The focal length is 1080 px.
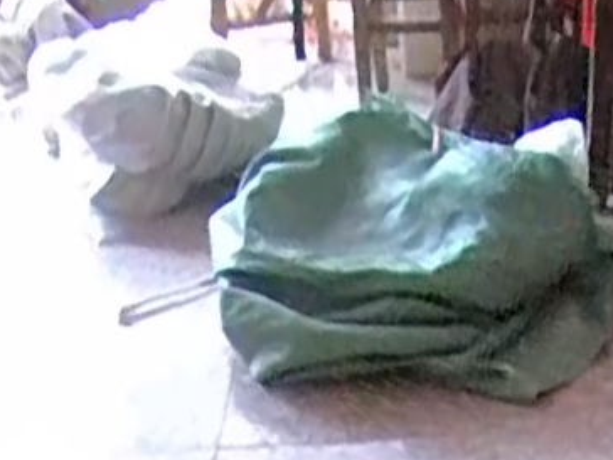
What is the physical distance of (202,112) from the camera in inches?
84.41

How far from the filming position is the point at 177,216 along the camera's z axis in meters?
2.157

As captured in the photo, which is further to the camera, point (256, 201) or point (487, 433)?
point (256, 201)

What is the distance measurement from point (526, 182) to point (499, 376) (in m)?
0.363

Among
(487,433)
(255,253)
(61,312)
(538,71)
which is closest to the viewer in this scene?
(487,433)

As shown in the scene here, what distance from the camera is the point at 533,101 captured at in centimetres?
231.7

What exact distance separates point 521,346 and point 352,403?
25.0 cm

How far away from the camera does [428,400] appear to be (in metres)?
1.449

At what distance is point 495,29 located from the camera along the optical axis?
2447 millimetres

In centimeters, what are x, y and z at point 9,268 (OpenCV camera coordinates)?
(-57.5, 7.6, 217.0)

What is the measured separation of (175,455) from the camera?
55.24 inches

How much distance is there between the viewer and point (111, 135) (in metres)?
2.207

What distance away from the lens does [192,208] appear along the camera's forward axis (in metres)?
2.132

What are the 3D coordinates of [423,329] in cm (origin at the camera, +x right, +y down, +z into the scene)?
(16.3, 13.8, 149.3)

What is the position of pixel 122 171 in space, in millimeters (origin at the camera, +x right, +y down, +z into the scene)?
(-365, -117, 2203)

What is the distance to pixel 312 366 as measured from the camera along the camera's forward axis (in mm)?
1517

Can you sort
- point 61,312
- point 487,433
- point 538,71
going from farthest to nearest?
point 538,71 → point 61,312 → point 487,433

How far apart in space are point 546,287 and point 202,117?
86.3 centimetres

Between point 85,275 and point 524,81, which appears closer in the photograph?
point 85,275

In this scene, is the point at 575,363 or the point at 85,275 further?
the point at 85,275

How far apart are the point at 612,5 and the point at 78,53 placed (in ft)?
3.735

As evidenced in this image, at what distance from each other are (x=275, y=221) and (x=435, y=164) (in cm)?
32.7

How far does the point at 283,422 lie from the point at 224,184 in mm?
678
